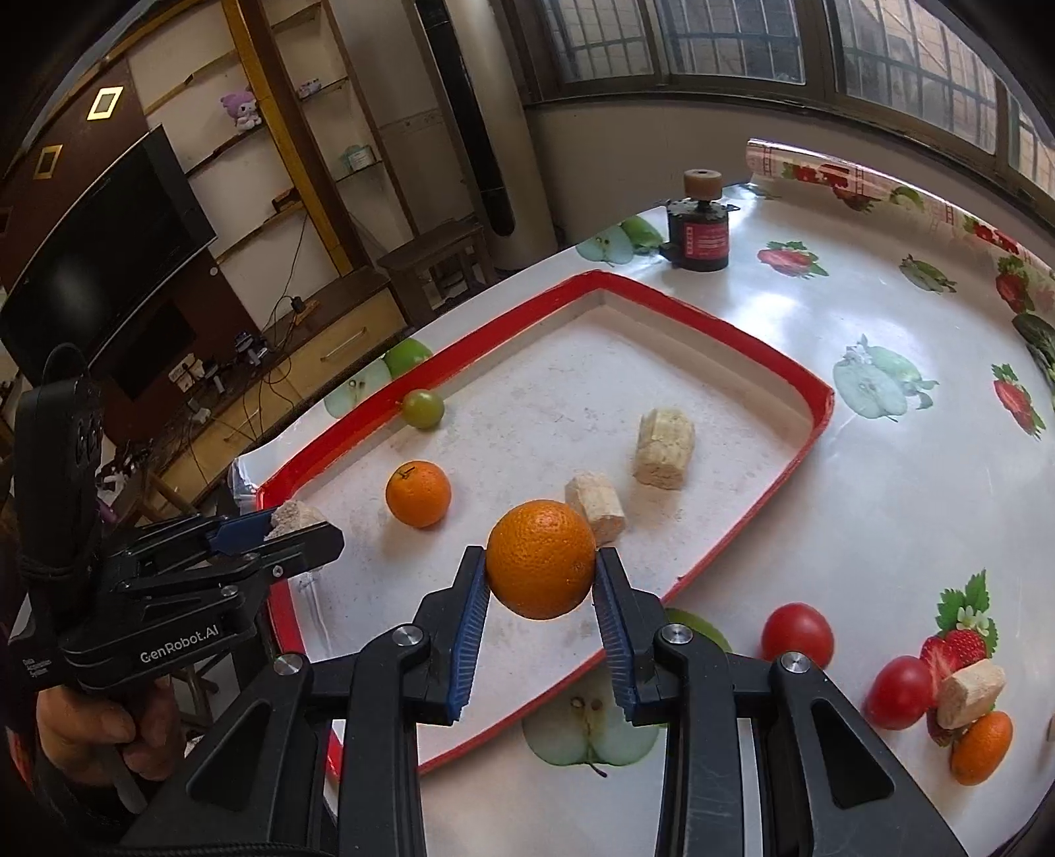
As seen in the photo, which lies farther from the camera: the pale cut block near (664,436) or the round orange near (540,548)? Between the pale cut block near (664,436) and the round orange near (540,548), the greater distance from the camera belongs to the pale cut block.
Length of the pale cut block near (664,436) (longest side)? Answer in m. Based on the photo, the length of the pale cut block near (664,436) is estimated at 0.039 meters.
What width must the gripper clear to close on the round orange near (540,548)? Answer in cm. The round orange near (540,548) measures 3.1 centimeters across.
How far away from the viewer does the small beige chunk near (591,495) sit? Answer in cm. The estimated depth of the small beige chunk near (591,495) from the camera is 17.6 centimeters.
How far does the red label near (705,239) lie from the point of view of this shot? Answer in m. The camera is separated from the red label near (705,239) by 0.295 meters.
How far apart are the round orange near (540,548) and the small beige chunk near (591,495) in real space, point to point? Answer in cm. The straight-line distance between the round orange near (540,548) and the small beige chunk near (591,495) is 7.2 centimeters.
